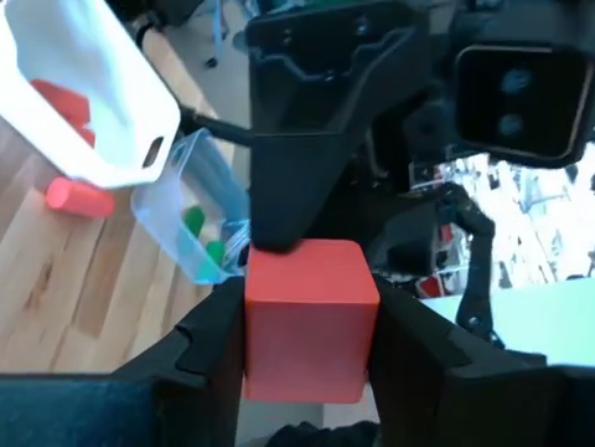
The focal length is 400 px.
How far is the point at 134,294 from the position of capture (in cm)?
45.7

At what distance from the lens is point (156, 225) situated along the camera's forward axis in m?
0.496

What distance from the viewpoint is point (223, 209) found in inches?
26.15

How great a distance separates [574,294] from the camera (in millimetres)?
2341

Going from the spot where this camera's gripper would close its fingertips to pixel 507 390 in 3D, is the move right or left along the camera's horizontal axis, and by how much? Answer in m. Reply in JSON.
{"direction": "right", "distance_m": 0.023}

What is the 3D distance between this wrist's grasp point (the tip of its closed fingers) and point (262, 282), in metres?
0.020

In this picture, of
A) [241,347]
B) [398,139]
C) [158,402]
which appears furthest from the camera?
[398,139]

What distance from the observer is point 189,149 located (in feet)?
1.631

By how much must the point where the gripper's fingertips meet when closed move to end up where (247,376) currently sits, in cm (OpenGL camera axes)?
(-1.4, -1.7, 1.5)

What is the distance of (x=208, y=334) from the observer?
0.233ft

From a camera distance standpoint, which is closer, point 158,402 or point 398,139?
point 158,402

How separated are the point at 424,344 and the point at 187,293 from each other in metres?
0.521

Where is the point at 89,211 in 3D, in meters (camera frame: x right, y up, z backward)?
(-0.212, 0.012, -0.393)

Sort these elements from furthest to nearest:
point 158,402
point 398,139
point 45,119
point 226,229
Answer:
1. point 226,229
2. point 45,119
3. point 398,139
4. point 158,402

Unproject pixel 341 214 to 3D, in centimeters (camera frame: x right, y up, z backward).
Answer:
(1.8, 0.4, -17.0)

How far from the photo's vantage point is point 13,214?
336 millimetres

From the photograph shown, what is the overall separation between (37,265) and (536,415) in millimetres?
404

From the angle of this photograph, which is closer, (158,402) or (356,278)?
(158,402)

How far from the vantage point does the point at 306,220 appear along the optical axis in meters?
0.111

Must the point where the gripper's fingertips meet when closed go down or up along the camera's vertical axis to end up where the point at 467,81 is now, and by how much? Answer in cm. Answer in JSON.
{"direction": "up", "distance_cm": 7.3}

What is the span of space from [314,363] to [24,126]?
38.2 centimetres

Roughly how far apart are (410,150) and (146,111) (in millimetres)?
392

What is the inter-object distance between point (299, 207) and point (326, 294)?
1.16 inches

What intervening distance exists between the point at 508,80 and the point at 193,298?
497 mm

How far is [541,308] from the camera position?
235.0 centimetres

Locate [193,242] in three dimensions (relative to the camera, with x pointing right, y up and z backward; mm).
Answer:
(-134, -25, -510)
